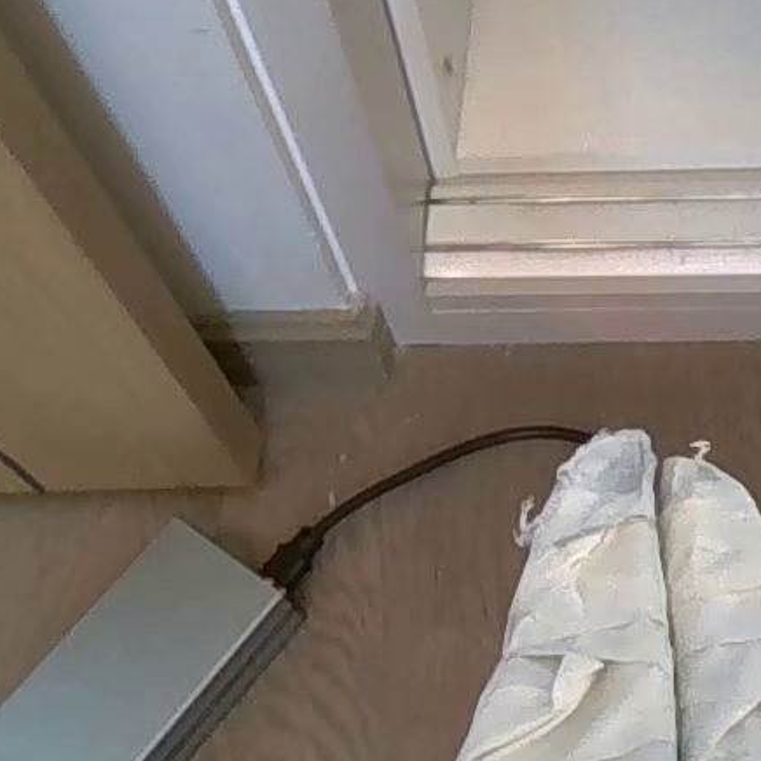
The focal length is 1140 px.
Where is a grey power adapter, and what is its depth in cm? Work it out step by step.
Pixel: (82, 747)
Endpoints: (62, 641), (191, 756)
Size in pixels = sqrt((191 - 62)^2 + (756 - 641)^2) = 173 px
Real size: about 10.7 cm
Depth = focal length * real size / size in pixels = 1140 * 10.7 / 173 = 70.5 cm
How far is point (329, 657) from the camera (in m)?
0.752
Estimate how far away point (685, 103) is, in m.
0.843
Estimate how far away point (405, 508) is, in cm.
79.8
